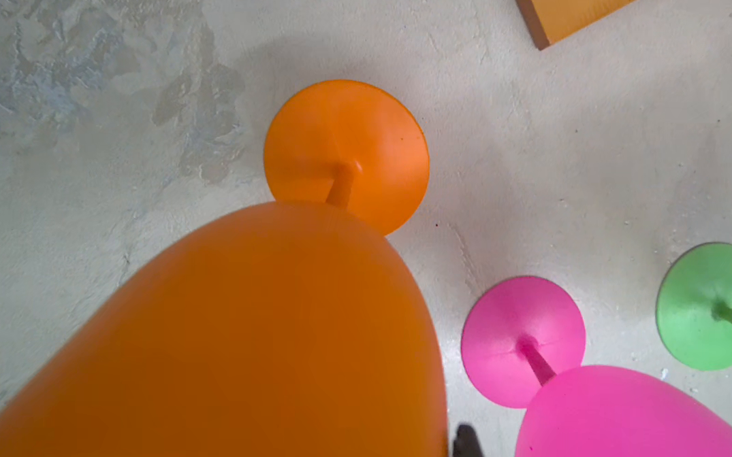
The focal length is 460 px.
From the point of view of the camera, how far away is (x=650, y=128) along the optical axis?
0.795 feet

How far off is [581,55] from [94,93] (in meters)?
0.258

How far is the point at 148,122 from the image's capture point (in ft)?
0.847

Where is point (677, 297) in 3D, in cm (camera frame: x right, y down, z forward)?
(19.2, 4.1, 25.6)

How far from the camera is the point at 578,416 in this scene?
0.142 m

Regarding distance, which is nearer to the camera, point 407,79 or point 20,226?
point 407,79

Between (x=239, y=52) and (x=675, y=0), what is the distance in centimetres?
24.6

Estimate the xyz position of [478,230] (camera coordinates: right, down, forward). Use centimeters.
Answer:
(6.5, 0.1, 25.8)

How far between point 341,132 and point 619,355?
0.689 feet

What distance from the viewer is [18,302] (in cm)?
27.8

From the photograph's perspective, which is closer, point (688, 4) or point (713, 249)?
point (688, 4)

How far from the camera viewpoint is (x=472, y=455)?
3.33 inches

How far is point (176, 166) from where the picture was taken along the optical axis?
26.1cm

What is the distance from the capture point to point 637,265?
25.7cm

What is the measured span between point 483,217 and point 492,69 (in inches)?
3.08

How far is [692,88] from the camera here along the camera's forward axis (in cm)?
23.7

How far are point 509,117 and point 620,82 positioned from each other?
0.226 ft

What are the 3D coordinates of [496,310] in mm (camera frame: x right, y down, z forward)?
(77, 45, 263)

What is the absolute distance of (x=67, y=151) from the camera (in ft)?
0.863

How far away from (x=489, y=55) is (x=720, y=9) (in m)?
0.142
